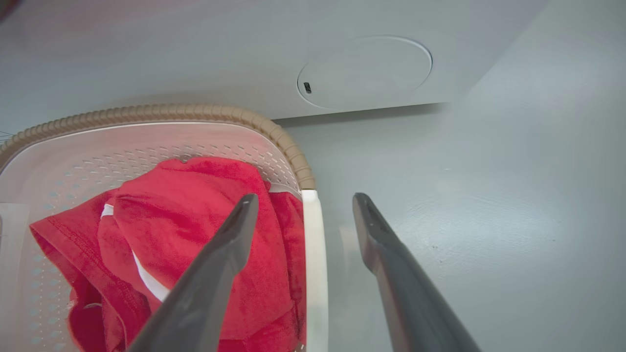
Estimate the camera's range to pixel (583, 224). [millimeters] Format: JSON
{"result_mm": 214}

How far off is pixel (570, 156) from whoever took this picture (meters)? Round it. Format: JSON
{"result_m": 0.22}

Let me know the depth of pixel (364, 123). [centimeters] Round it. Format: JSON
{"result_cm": 28}

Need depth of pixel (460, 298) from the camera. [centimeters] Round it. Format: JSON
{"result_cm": 23}

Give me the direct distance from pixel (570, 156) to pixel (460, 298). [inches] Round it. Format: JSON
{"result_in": 7}

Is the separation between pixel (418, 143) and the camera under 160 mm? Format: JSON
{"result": false}

